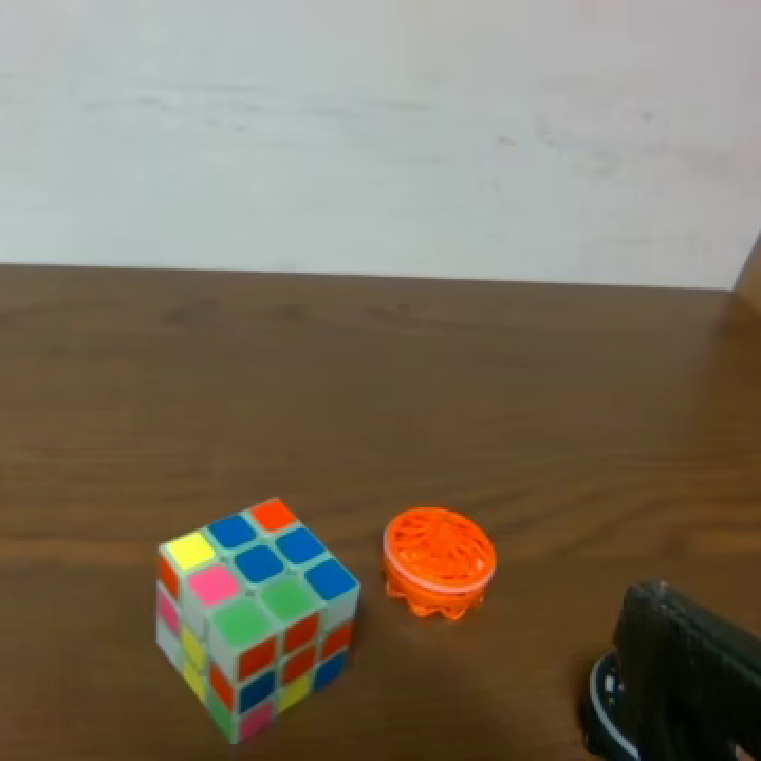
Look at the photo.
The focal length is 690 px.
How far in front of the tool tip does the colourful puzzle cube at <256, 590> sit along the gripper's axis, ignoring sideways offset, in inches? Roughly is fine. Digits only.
5
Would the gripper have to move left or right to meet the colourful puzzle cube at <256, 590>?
left
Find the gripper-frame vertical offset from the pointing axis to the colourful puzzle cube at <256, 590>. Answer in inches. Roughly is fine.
down 4
